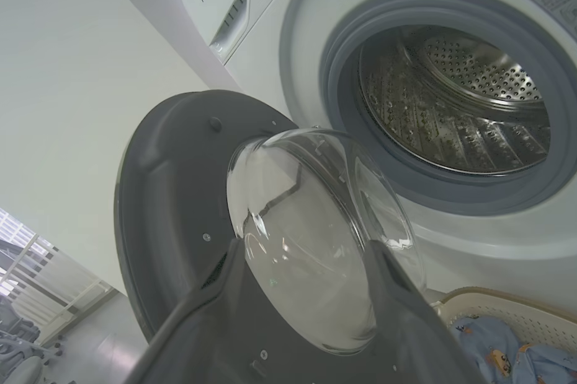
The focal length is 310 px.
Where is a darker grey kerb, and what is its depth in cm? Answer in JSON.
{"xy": [460, 194], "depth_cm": 47.8}
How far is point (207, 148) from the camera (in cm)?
30.5
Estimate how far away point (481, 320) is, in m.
0.55
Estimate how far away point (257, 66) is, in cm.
48.7
